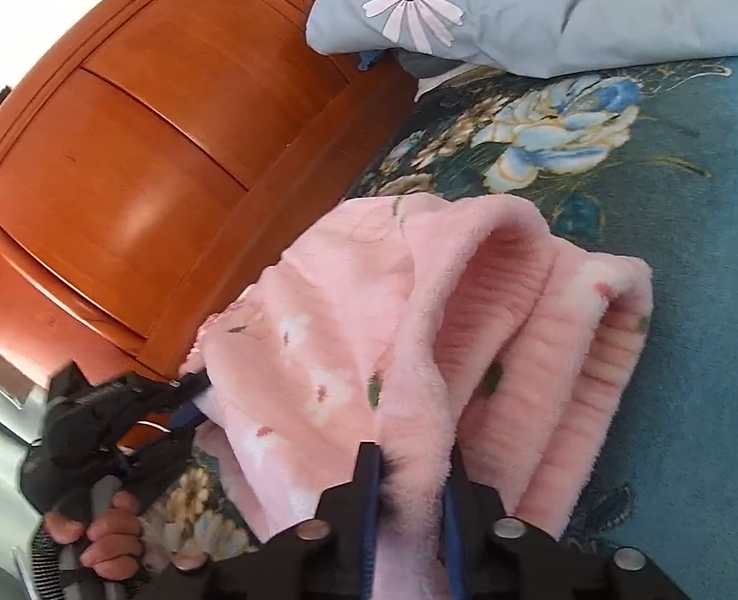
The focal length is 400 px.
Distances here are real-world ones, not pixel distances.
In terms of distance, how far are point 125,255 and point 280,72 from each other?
35.6 cm

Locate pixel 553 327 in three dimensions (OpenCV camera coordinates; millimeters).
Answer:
(64, 9, 129)

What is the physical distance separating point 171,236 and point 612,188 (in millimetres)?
518

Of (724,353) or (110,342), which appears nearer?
(724,353)

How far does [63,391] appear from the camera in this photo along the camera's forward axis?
233mm

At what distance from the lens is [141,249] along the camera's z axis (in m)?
0.483

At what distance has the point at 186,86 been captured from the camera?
0.482 meters

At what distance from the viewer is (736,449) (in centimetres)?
9.0

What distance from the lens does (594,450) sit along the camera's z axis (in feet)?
0.404

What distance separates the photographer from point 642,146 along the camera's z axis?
22.5 centimetres

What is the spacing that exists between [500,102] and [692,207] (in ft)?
1.064

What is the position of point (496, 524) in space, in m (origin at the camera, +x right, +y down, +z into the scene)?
(0.027, 0.047, 0.071)

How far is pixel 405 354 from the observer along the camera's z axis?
0.120 meters

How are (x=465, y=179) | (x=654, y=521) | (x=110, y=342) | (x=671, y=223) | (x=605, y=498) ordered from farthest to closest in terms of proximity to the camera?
(x=110, y=342)
(x=465, y=179)
(x=671, y=223)
(x=605, y=498)
(x=654, y=521)

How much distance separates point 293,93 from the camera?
0.567m

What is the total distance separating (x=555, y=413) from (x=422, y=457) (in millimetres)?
51

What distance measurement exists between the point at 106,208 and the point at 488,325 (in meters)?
0.528

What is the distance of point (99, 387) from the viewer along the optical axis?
0.223 meters

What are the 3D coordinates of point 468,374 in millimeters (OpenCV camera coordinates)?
(33, 24, 127)

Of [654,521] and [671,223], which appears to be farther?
[671,223]

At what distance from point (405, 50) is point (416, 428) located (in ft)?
1.967

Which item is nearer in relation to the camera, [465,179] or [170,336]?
[465,179]

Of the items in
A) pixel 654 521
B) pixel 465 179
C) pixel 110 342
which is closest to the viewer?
pixel 654 521
